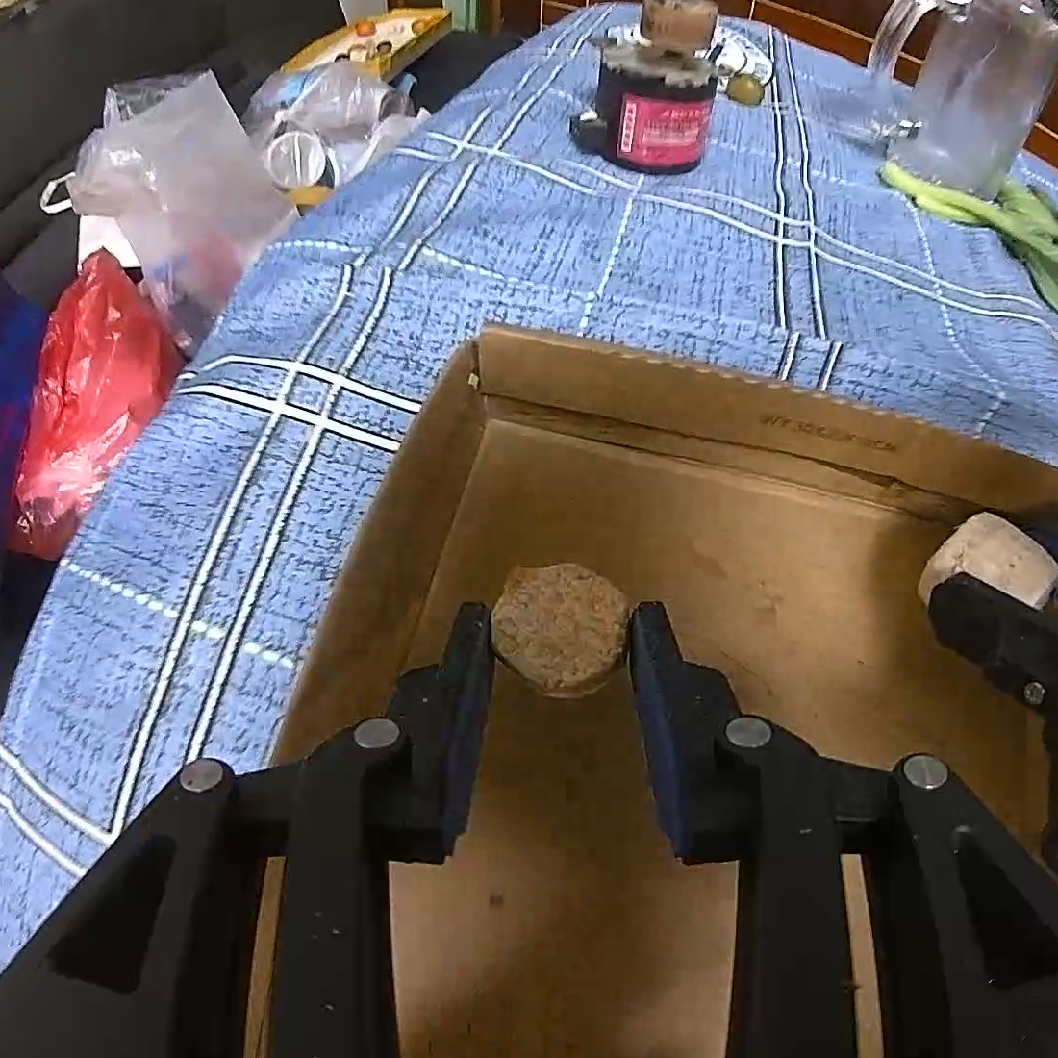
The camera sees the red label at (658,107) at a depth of 23.1 cm.
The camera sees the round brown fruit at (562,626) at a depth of 11.0 cm.
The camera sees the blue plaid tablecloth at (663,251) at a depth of 22.6 cm.
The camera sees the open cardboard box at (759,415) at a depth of 15.2 cm.
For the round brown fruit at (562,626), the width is 2.6 cm.
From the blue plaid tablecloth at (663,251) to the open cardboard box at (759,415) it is 10.5 cm.
